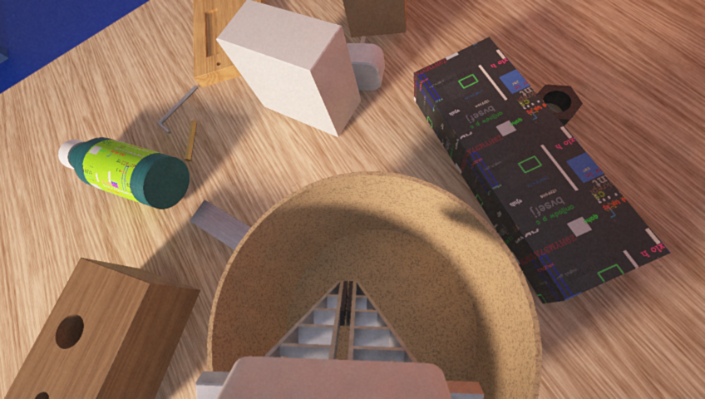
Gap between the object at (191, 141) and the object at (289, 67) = 7.5 cm
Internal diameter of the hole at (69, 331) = 2.3 cm
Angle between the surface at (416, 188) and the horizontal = 87 deg
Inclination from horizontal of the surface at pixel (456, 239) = 78 deg
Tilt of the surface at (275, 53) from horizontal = 1 deg
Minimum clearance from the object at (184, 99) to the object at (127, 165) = 3.4 cm
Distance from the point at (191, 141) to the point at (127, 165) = 6.8 cm
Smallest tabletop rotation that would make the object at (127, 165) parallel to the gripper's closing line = 18 deg
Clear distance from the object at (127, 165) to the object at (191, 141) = 1.2 cm
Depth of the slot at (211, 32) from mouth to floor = 0.3 cm
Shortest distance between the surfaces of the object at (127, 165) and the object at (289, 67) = 9.4 cm
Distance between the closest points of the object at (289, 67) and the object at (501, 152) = 5.1 cm
